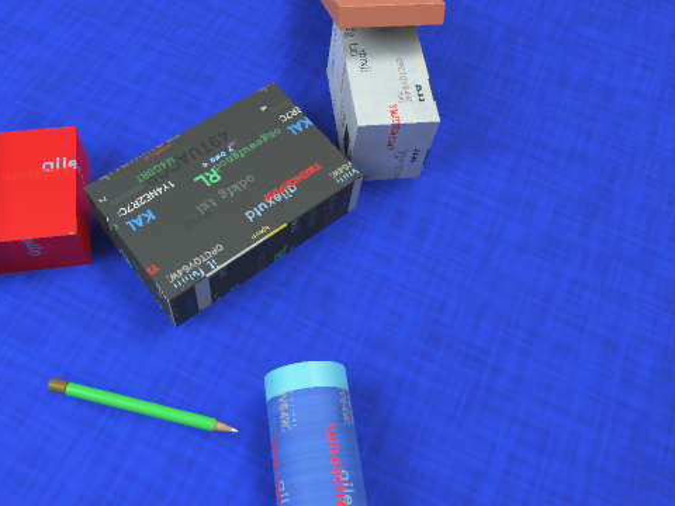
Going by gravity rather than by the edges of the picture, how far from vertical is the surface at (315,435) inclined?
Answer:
~88 deg.
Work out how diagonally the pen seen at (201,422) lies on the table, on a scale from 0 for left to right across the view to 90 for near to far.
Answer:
~12 deg.
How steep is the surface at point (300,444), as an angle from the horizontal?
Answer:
~24 deg.
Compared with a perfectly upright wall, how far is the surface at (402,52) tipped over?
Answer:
~90 deg.
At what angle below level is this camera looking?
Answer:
~62 deg.
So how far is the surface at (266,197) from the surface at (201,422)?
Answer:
~5.8 inches.
